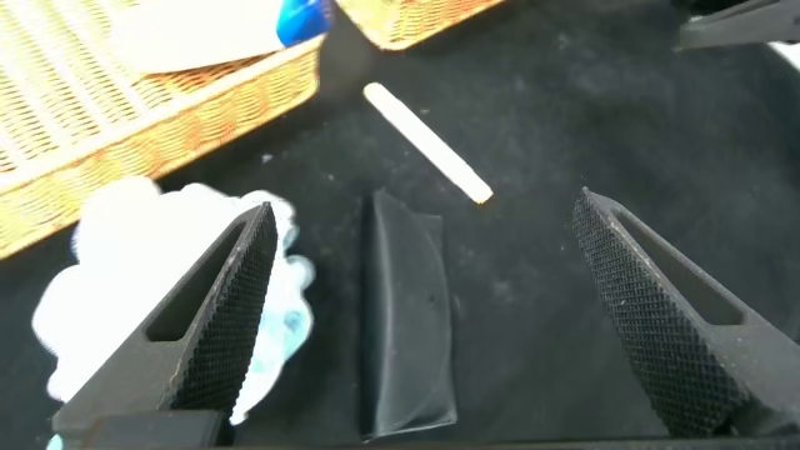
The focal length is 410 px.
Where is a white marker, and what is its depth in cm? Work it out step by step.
Pixel: (395, 111)
Edge pixels: (368, 86), (488, 199)
Size in pixels = √((488 - 368)² + (199 - 86)²) = 165 px
True size ≈ 15.7 cm
Depth = focal length · true size / size in pixels = 410 · 15.7 / 165 = 39.0 cm
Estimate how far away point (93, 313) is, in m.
0.205
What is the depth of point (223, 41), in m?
0.304
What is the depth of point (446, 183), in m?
0.372
